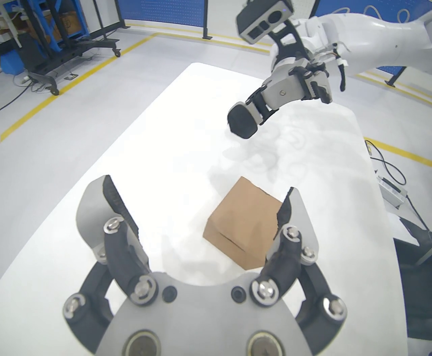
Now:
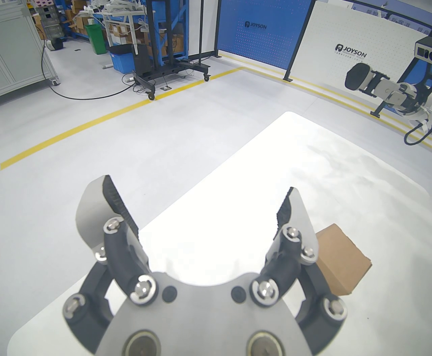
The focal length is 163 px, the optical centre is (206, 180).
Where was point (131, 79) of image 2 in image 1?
[26, 78]
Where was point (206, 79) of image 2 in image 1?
[117, 55]
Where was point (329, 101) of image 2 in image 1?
[252, 52]
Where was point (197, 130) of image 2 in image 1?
[120, 116]
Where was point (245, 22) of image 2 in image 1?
out of view
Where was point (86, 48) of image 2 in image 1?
out of view
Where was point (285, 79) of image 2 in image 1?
[204, 37]
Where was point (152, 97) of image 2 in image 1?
[56, 92]
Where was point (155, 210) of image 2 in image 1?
hidden
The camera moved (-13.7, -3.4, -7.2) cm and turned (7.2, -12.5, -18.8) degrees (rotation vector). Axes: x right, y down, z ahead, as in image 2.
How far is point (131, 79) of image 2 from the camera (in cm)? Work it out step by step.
Same point in image 1: (26, 78)
Lens distortion: too large to triangulate
Depth ≈ 217.2 cm
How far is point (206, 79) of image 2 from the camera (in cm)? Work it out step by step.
Same point in image 1: (117, 55)
Lens distortion: too large to triangulate
Depth ≈ 235.9 cm
